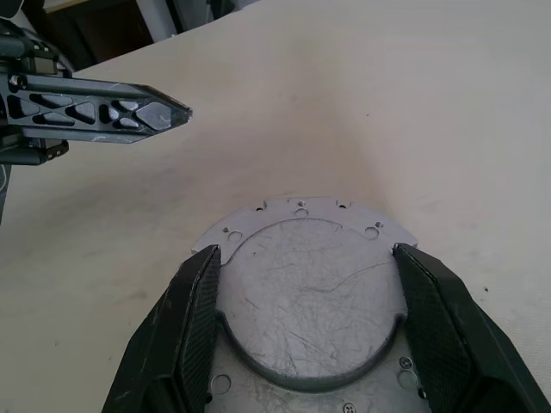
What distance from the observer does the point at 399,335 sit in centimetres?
8.9

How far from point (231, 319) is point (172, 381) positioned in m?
0.03

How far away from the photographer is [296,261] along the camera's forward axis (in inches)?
4.08

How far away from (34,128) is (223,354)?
13.7 cm

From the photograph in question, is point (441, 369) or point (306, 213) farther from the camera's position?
point (306, 213)

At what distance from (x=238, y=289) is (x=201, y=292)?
0.061 feet

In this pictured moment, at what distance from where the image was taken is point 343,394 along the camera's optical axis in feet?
0.26

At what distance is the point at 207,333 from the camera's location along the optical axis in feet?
0.28

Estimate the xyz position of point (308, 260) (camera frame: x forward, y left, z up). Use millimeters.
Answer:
(104, -11, -16)

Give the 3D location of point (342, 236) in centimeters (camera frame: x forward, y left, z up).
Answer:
(11.0, -2.3, -1.0)

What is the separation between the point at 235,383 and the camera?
0.277 feet

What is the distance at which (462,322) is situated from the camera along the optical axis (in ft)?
0.23

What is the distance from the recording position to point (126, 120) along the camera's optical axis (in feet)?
0.53

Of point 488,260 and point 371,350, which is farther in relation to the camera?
point 488,260

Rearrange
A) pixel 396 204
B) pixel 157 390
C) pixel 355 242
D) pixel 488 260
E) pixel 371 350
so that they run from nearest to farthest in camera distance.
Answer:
pixel 157 390 → pixel 371 350 → pixel 355 242 → pixel 488 260 → pixel 396 204

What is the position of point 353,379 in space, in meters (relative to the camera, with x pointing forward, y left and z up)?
(0.081, -0.020, -0.041)

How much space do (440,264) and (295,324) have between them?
0.134 ft

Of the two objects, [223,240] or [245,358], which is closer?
[245,358]

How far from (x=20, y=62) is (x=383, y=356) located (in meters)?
0.18

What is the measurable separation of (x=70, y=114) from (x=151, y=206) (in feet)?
0.27

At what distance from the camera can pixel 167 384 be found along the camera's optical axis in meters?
0.06

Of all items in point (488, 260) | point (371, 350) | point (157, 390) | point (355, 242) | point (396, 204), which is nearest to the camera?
point (157, 390)

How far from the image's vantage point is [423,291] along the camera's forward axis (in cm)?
8.4
